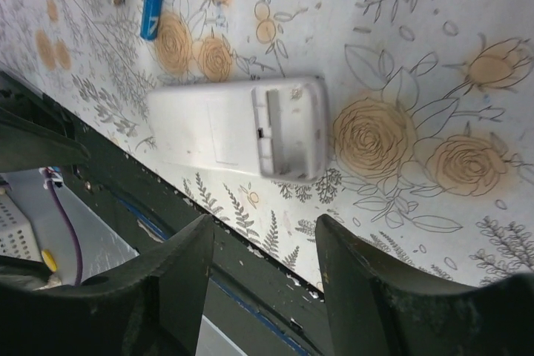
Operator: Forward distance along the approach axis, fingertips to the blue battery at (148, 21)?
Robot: About 13.2 centimeters
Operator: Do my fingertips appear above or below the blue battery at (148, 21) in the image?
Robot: Below
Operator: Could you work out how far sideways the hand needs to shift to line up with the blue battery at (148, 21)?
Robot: 7.6 centimeters to the left
